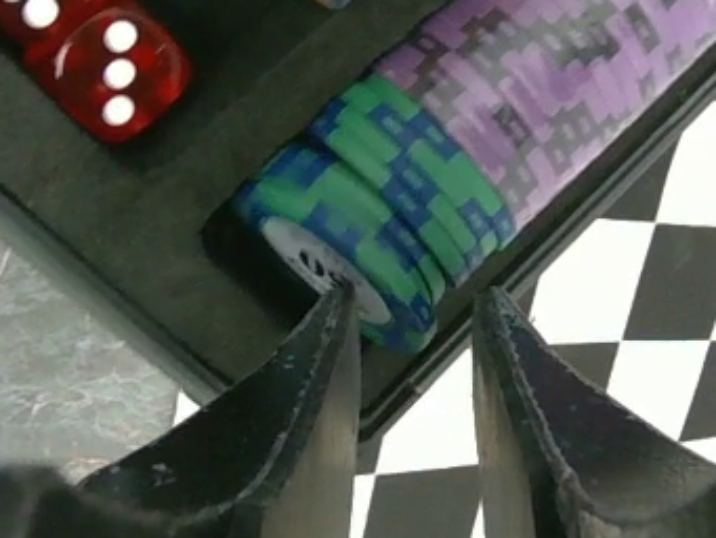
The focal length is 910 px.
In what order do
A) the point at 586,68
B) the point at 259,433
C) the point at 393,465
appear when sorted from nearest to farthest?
the point at 259,433 < the point at 586,68 < the point at 393,465

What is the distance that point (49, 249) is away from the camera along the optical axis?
13.0 cm

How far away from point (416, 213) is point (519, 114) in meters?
0.022

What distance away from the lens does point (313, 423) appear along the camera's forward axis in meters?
0.091

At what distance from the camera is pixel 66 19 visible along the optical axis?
0.410 feet

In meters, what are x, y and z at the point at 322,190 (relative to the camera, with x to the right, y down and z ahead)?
(-0.005, -0.012, 0.139)

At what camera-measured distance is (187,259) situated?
0.140 m

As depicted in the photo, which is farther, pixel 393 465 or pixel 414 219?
pixel 393 465

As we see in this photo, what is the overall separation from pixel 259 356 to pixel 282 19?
0.179 feet

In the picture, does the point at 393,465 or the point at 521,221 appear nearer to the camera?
the point at 521,221

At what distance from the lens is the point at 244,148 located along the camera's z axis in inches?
5.39

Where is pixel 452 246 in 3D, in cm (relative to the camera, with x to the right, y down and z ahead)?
(1.5, -0.4, 14.2)

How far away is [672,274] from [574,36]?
144 mm

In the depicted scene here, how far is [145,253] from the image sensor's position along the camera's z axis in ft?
0.449

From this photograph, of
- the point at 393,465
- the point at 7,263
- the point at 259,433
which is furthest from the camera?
the point at 393,465

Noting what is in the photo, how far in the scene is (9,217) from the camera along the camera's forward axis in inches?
4.97

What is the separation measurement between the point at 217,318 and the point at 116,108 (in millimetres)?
36

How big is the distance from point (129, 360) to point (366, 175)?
0.289 feet

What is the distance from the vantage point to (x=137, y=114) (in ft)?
0.440

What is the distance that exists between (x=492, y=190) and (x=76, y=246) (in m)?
0.062

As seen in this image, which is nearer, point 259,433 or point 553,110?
point 259,433

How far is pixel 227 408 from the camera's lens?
96mm

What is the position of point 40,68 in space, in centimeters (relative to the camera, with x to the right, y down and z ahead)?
(-4.3, -2.8, 12.5)
